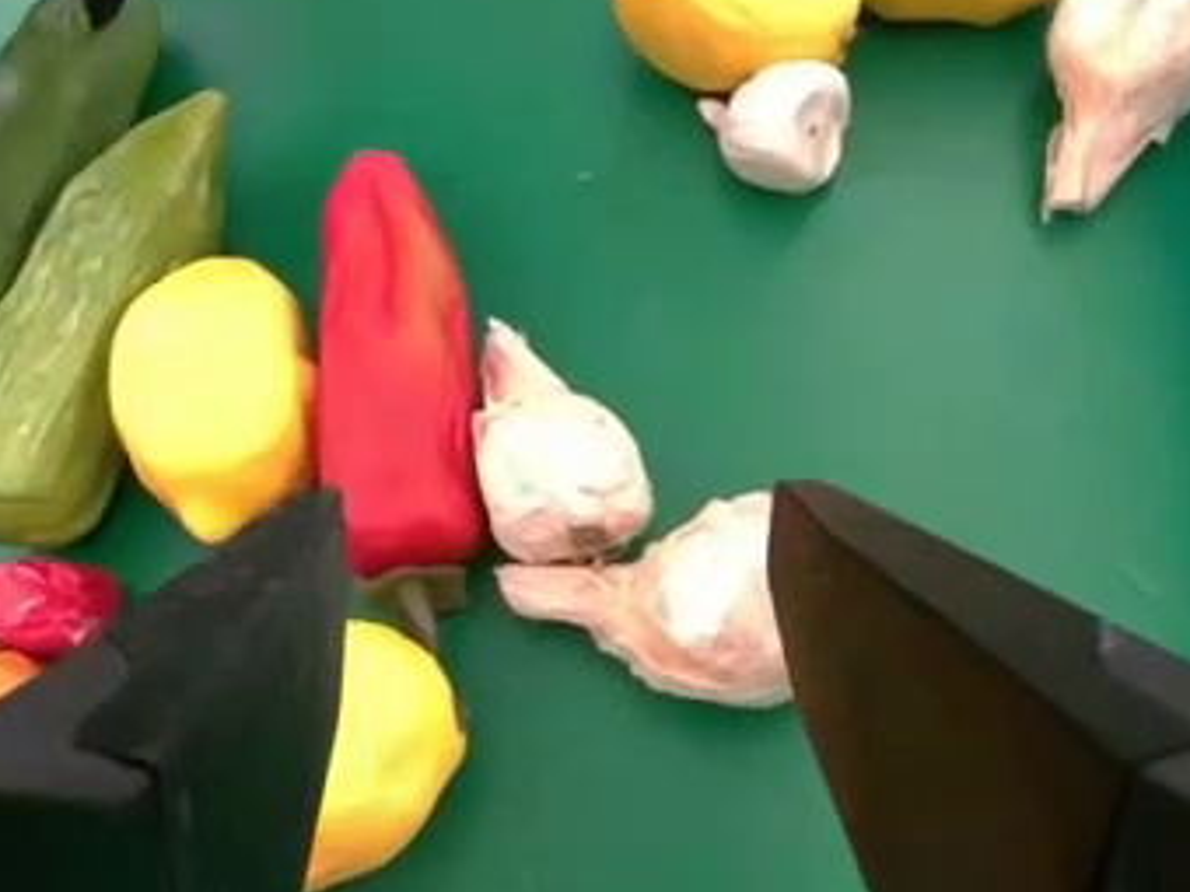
[request] gripper aperture needed for the red pepper at (393, 383)? [centimetres]
[reply] 3.6
[request] What's the depth of the cucumber at (29, 442) in this frame? [centimetres]
[reply] 26.3
